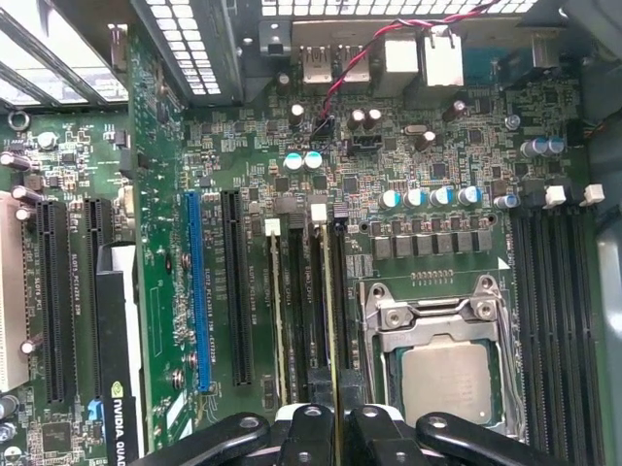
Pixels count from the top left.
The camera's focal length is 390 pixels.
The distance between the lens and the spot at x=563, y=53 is 19 cm.
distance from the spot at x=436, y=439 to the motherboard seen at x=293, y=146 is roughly 14 cm
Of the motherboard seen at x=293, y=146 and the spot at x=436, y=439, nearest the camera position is the spot at x=436, y=439.
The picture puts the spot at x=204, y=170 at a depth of 18 cm.
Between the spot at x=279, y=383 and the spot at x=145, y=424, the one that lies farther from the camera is the spot at x=279, y=383.
